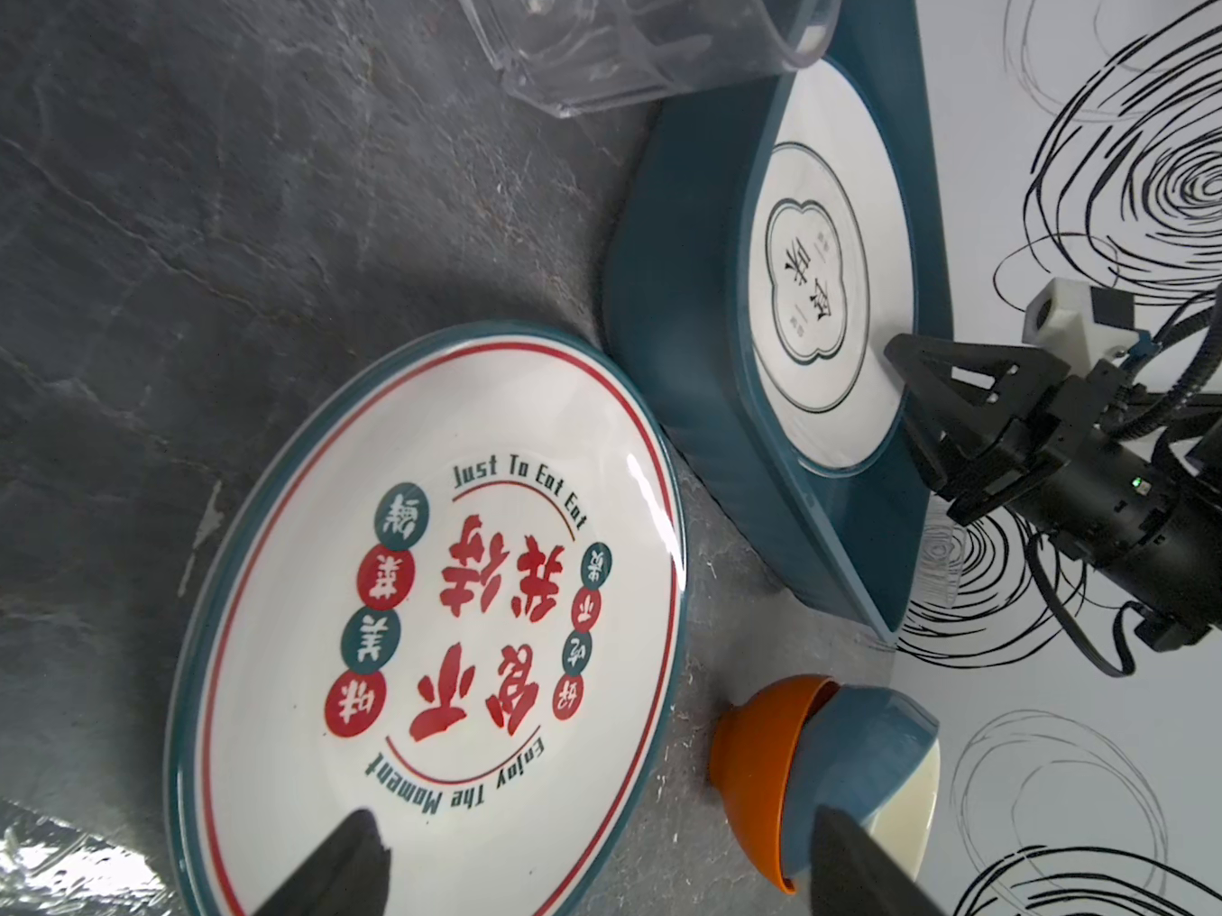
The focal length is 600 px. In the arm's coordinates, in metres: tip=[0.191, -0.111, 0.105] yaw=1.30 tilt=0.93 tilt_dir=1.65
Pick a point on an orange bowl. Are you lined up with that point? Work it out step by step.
Orange bowl: pixel (753, 748)
Spot straight below the gripper: (298, 662)
Gap right in the image ~ 0.224 m
Gap up in the image ~ -0.124 m
Image right, in the arm's axes = (cos(yaw), sin(yaw)) = (cos(1.30), sin(1.30)) = (0.267, 0.964)
Image up, in the arm's axes = (-sin(yaw), cos(yaw)) = (-0.964, 0.267)
Move = gap right * image right + gap up * image up = 0.224 * (0.267, 0.964) + (-0.124) * (-0.964, 0.267) = (0.179, 0.183) m
Target = tip + move = (0.191, -0.111) + (0.179, 0.183) = (0.370, 0.072) m
Length of the move = sqrt(0.179**2 + 0.183**2) = 0.256 m
Lined up (within 0.02 m)? 0.256 >= 0.02, so no
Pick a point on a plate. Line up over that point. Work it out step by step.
Plate: pixel (831, 252)
Spot straight below the gripper: (298, 662)
Gap right in the image ~ 0.317 m
Gap up in the image ~ 0.130 m
Image right, in the arm's axes = (cos(yaw), sin(yaw)) = (cos(1.30), sin(1.30)) = (0.267, 0.964)
Image up, in the arm's axes = (-sin(yaw), cos(yaw)) = (-0.964, 0.267)
Move = gap right * image right + gap up * image up = 0.317 * (0.267, 0.964) + 0.130 * (-0.964, 0.267) = (-0.041, 0.340) m
Target = tip + move = (0.191, -0.111) + (-0.041, 0.340) = (0.150, 0.229) m
Length of the move = sqrt((-0.041)**2 + 0.340**2) = 0.342 m
Lined up before moving (within 0.02 m)? 0.342 >= 0.02, so no
